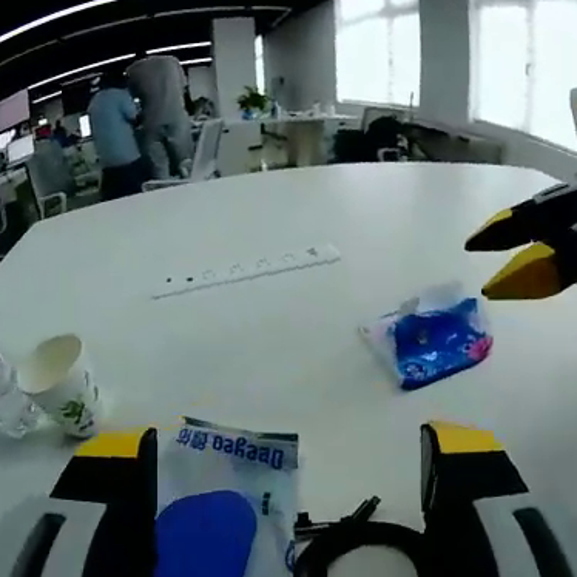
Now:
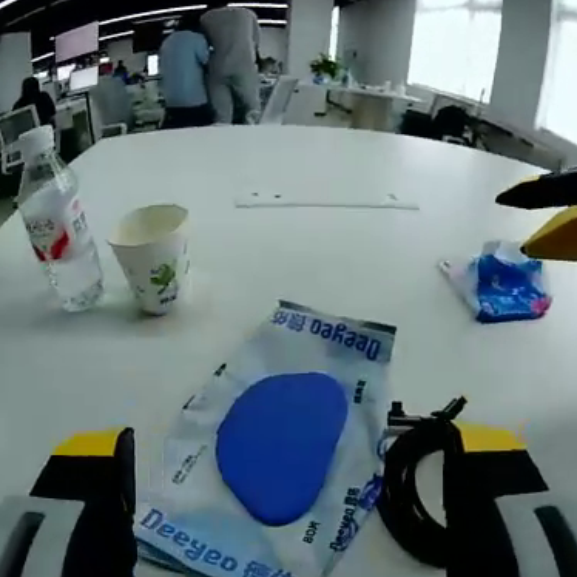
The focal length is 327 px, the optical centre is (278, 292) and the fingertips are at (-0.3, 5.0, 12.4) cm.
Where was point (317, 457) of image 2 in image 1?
[230, 569]
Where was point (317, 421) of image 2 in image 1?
[227, 537]
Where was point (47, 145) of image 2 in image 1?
out of view
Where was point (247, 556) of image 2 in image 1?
out of view
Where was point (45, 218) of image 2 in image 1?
out of view
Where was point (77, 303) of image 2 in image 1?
[17, 430]
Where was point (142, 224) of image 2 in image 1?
[45, 363]
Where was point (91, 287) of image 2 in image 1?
[26, 413]
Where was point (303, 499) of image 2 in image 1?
out of view
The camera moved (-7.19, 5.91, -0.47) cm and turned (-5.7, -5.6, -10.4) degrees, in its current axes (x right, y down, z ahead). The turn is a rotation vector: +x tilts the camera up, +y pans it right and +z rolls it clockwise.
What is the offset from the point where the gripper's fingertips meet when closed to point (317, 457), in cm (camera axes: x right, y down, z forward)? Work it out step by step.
In image 1: (230, 569)
Lens distortion: too large to triangulate
Depth: about 18.3 cm
Right of the camera: about 2.4 cm
Down from the camera: about 10.2 cm
Offset = (right, down, depth) - fingertips = (2.4, 10.2, 18.3) - (-0.3, 5.0, 12.4) = (2.7, 5.2, 5.9) cm
Between the fingers? no
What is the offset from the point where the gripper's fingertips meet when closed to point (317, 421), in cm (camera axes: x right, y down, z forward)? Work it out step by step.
In image 1: (227, 537)
Lens distortion: too large to triangulate
Depth: about 20.2 cm
Right of the camera: about 2.5 cm
Down from the camera: about 8.5 cm
Offset = (right, down, depth) - fingertips = (2.5, 8.5, 20.2) - (-0.3, 5.0, 12.4) = (2.8, 3.5, 7.8) cm
Between the fingers? no
